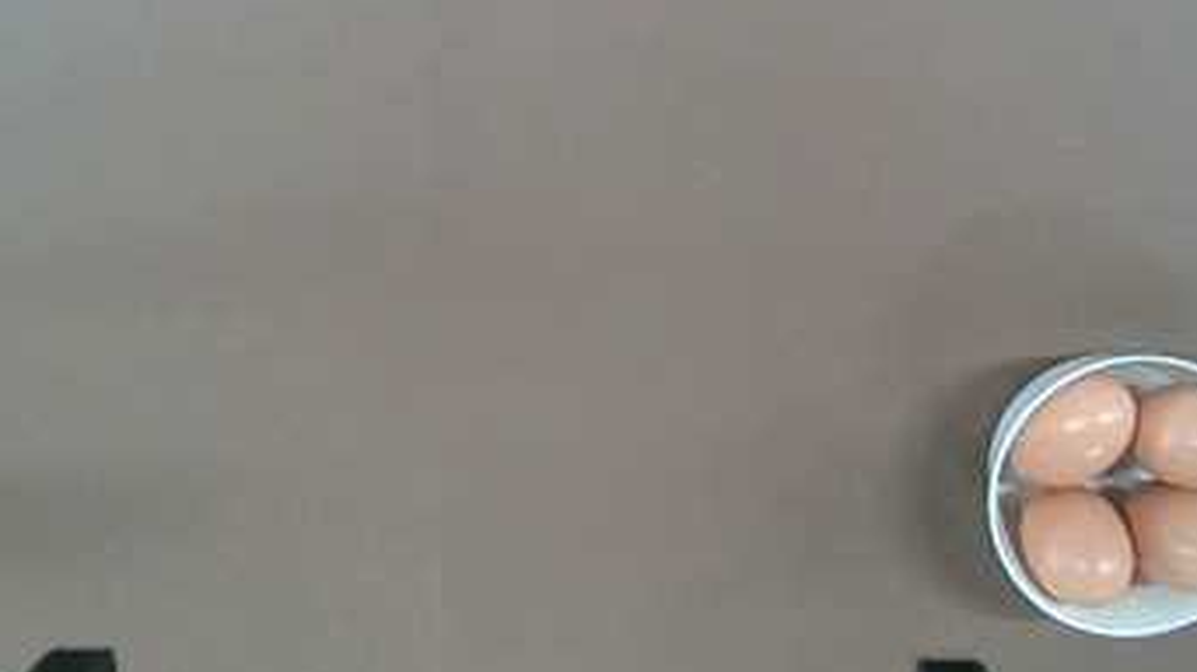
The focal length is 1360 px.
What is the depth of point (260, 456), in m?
0.592
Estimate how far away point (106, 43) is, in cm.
56.7
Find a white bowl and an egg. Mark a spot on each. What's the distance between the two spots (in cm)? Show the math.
White bowl: pixel (1149, 610), depth: about 55.2 cm
Egg: pixel (1072, 435), depth: about 54.0 cm
Offset in the image plane: about 8.3 cm
Depth offset = 55.2 - 54.0 = 1.2 cm
Distance = sqrt(offset in the image plane^2 + depth offset^2) = sqrt(8.3^2 + 1.2^2) = 8.4 cm
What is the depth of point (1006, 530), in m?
0.574
